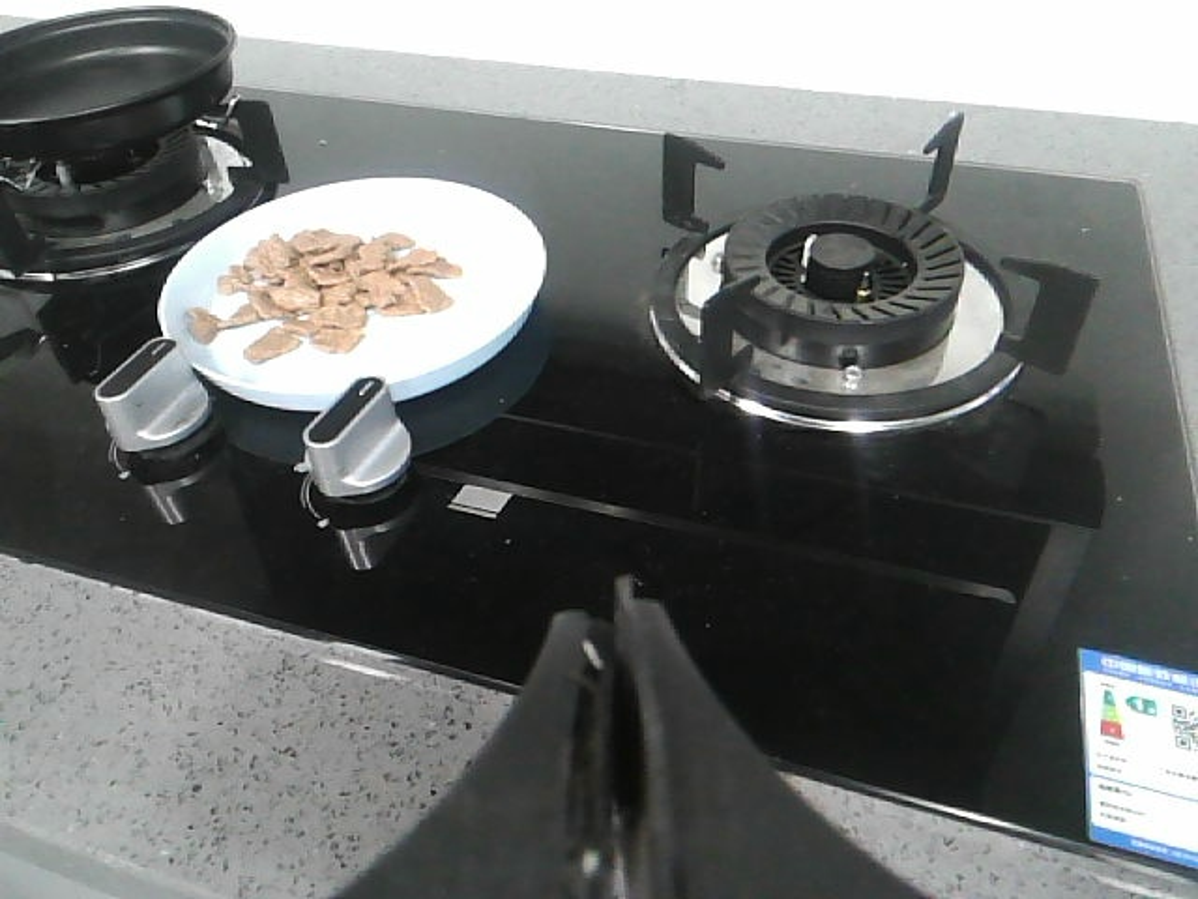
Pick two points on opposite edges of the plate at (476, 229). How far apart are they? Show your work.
Actual size ≈ 18.0 cm
Edge pixels: (158, 316), (543, 270)
Size in the image = √((543 - 158)² + (316 - 270)²) = 388 px
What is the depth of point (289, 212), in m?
0.509
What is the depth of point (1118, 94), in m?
0.608
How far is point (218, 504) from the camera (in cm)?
37.5
